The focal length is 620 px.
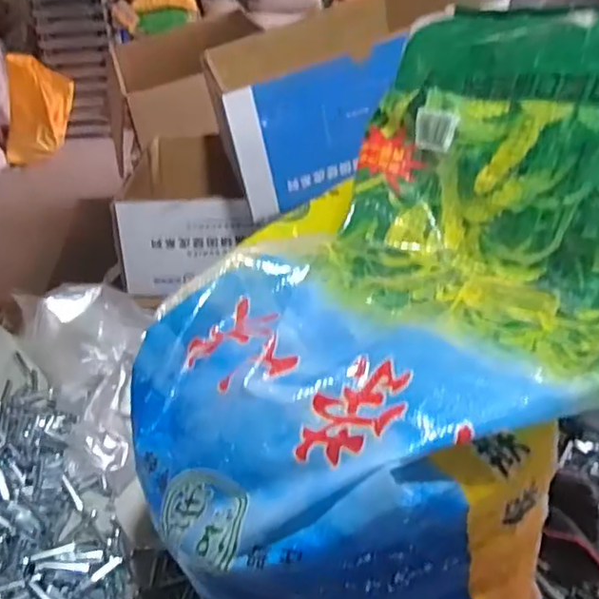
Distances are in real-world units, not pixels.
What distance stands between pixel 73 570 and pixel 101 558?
0.099 feet

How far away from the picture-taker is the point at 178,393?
0.453 metres

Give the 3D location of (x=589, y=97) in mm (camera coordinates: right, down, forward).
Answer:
(185, -131, 478)

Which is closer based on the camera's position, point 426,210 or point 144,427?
point 144,427

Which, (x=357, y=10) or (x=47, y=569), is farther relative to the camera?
(x=357, y=10)

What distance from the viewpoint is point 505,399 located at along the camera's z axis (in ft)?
1.145

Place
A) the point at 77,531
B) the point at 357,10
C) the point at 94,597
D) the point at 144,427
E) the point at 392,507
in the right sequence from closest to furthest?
the point at 392,507 → the point at 144,427 → the point at 94,597 → the point at 77,531 → the point at 357,10

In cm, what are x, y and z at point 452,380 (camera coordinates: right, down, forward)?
(8.0, 4.7, 36.2)

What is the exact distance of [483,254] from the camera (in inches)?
20.92

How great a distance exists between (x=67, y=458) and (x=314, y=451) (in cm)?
42.3

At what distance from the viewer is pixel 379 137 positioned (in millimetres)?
606

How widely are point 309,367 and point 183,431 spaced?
0.322ft

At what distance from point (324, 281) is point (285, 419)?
126 mm

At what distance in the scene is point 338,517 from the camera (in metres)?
0.339

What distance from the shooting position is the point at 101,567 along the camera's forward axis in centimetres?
56.4

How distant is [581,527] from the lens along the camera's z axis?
2.062 ft

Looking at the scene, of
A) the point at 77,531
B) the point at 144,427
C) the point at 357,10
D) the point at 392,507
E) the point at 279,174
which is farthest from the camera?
the point at 357,10

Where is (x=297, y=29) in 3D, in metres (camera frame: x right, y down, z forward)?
(-0.016, -0.428, 1.059)

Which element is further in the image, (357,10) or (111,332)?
(357,10)

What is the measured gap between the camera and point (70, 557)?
562 mm

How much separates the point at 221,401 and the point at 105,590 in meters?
0.294

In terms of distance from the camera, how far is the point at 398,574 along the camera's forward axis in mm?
370

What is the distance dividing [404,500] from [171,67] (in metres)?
1.921
